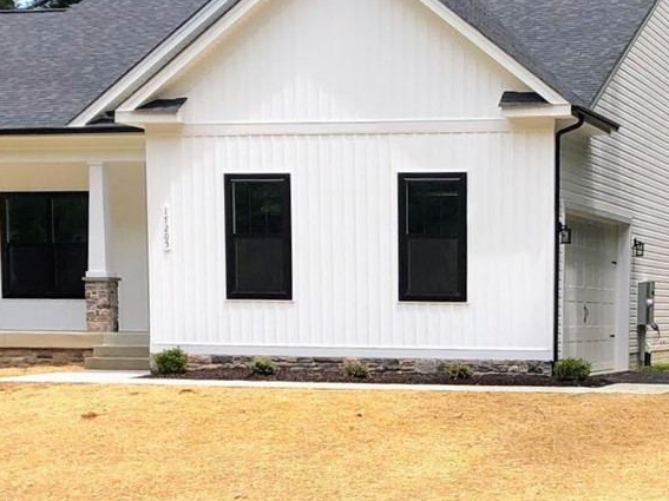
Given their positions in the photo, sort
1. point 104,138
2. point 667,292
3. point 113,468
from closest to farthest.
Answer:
1. point 113,468
2. point 104,138
3. point 667,292

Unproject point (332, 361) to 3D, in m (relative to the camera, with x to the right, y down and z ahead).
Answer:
(-0.03, 1.34, 12.35)

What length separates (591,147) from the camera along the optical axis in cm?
1358

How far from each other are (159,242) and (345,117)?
111 inches

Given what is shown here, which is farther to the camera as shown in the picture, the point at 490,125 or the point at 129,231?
the point at 129,231

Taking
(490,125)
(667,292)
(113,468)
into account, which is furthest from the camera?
(667,292)

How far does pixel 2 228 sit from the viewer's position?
1558 centimetres

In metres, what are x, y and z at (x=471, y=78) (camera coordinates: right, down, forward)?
(1.60, -2.02, 11.92)

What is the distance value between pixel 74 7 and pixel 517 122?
33.6 ft

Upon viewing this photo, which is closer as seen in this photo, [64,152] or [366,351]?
[366,351]

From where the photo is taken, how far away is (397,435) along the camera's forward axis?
9.19 meters

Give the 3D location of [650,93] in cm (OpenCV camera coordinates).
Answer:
(495, -246, 1601)

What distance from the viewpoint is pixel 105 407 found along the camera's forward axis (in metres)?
10.5

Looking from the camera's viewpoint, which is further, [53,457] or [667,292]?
[667,292]

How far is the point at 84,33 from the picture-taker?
17.5 meters

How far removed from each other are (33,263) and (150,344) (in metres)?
3.48

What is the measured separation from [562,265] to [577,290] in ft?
4.08

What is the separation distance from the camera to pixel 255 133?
41.1 feet

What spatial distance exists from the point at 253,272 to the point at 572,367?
3.97 metres

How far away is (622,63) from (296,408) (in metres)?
7.37

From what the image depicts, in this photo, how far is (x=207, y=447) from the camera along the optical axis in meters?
8.94

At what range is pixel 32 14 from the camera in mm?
18501

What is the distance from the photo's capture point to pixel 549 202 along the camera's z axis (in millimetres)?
11689
